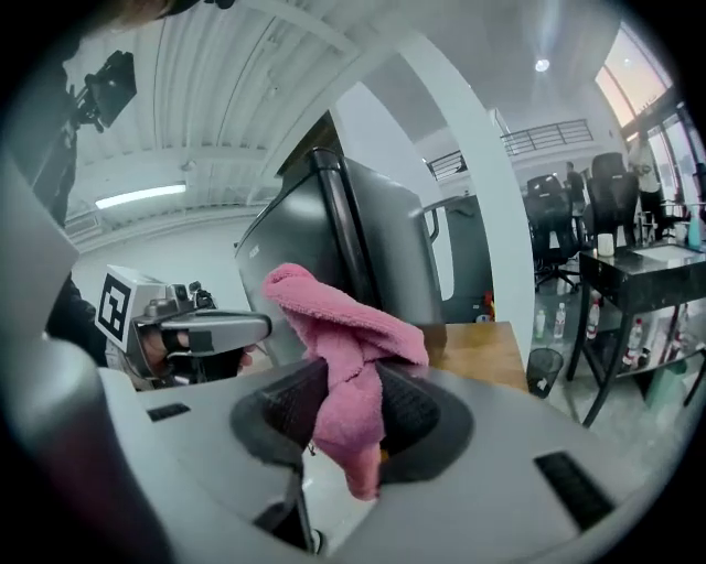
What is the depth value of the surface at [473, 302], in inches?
45.2 inches

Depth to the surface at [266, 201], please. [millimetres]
2883 millimetres

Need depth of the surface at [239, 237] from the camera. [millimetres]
3043 millimetres

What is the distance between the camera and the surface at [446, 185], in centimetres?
502.4 centimetres

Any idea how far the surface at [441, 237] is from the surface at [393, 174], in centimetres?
111.6 centimetres

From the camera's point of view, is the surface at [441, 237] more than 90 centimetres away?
yes

